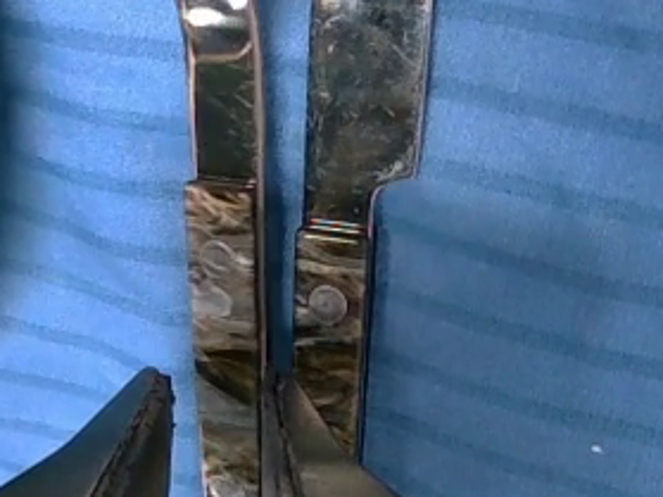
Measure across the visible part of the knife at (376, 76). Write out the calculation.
Physical size ~ 1.7 cm
Edge pixels: (313, 72), (427, 80)
Apparent size = sqrt((427 - 313)**2 + (80 - 72)**2) = 114 px
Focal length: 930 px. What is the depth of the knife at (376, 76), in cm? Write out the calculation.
Depth = focal length * physical size / apparent size = 930 * 1.7 / 114 = 13.9 cm
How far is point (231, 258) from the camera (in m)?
0.147
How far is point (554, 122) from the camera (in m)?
0.130
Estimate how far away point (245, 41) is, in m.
0.132
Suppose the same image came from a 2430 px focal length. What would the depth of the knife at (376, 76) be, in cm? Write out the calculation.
Depth = focal length * physical size / apparent size = 2430 * 1.7 / 114 = 36.2 cm
